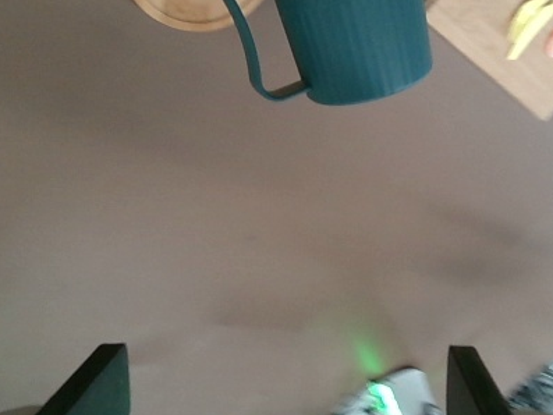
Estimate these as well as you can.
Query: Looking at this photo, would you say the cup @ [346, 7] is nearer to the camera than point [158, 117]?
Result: Yes
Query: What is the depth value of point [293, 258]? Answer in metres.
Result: 0.803 m
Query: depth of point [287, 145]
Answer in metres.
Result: 0.643 m
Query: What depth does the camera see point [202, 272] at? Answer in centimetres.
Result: 75.3 cm
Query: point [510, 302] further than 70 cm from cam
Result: Yes
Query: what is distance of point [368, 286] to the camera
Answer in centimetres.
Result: 93.4 cm
